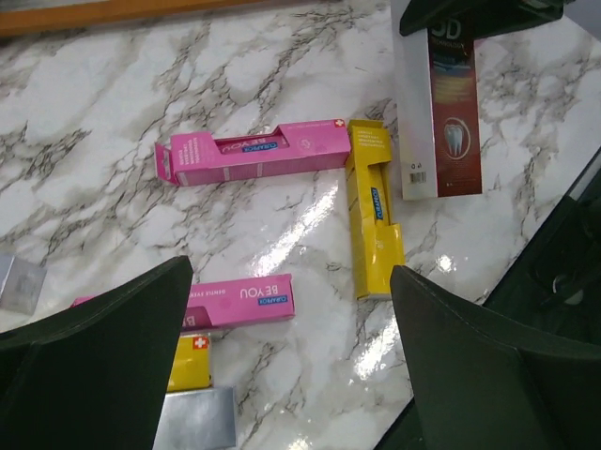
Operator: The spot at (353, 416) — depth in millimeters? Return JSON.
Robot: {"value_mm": 295}
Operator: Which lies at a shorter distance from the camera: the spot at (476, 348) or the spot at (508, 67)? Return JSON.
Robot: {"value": "spot at (476, 348)"}
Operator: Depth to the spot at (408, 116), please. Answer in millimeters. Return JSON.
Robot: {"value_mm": 311}
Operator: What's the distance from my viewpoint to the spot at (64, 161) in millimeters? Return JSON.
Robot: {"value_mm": 333}
